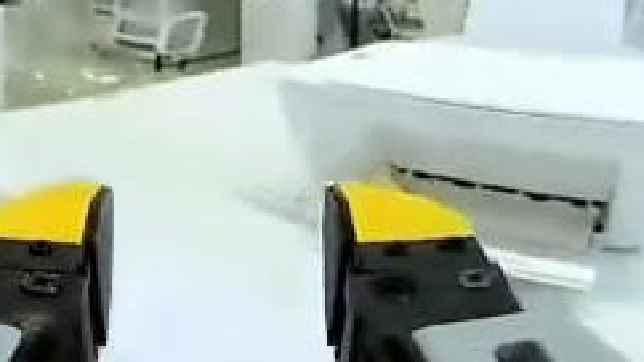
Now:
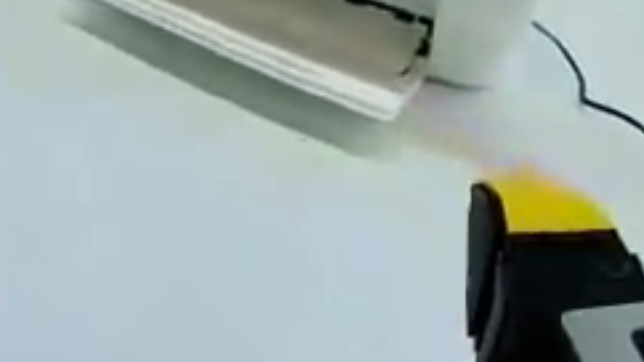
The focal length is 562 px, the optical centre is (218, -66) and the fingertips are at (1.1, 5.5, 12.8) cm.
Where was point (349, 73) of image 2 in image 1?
[546, 257]
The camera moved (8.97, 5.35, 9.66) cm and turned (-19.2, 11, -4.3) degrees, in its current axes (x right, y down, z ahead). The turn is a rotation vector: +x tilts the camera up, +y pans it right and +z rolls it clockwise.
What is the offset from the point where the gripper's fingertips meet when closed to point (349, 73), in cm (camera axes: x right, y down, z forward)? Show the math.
Match in image 1: (546, 257)
Lens distortion: too large to triangulate
Depth by eye ≈ 36.8 cm
Right of the camera ≈ 9.0 cm
Down from the camera ≈ 9.5 cm
Offset = (right, down, depth) − fingertips = (9.0, 9.5, 36.8) − (1.1, 5.5, 12.8) = (7.9, 4.0, 24.0) cm
Between the fingers? no
